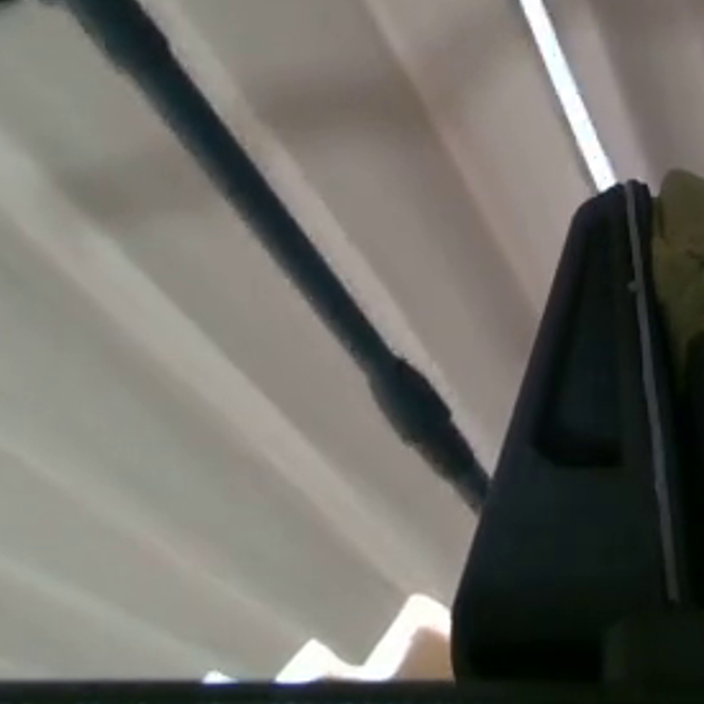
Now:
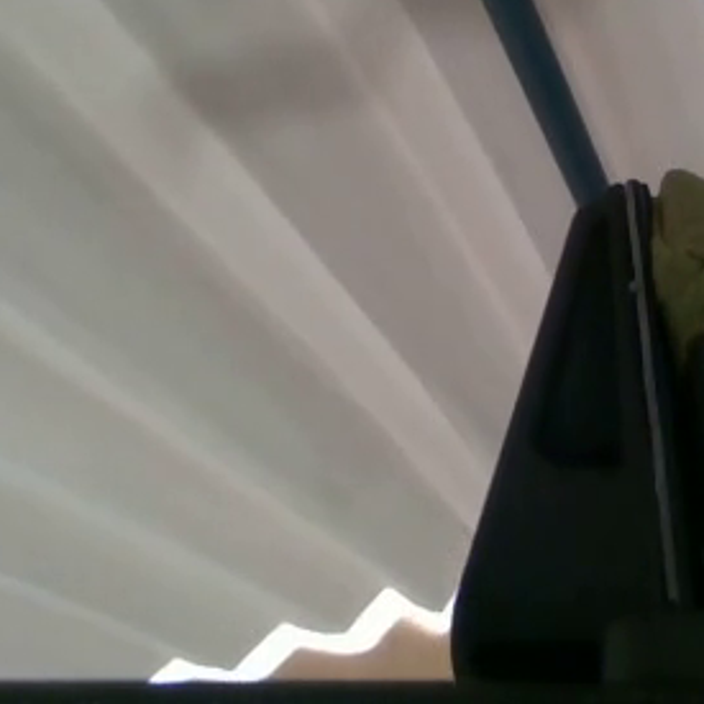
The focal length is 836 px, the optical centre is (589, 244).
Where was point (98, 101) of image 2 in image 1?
out of view
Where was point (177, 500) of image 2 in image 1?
[95, 547]
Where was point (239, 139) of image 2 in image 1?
[126, 232]
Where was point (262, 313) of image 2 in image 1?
[162, 384]
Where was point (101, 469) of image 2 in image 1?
[19, 517]
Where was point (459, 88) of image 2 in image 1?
[330, 193]
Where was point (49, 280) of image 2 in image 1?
out of view
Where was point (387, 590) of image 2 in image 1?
[310, 638]
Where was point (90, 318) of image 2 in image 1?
out of view
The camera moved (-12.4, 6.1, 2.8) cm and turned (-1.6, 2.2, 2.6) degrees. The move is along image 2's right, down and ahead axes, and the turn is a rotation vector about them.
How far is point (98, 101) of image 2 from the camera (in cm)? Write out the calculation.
Same point in image 1: out of view, so can't triangulate
Estimated depth ≈ 51.9 cm
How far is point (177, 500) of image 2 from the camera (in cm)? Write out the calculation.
Same point in image 1: (95, 547)
Lens distortion: too large to triangulate
Estimated depth ≈ 80.5 cm
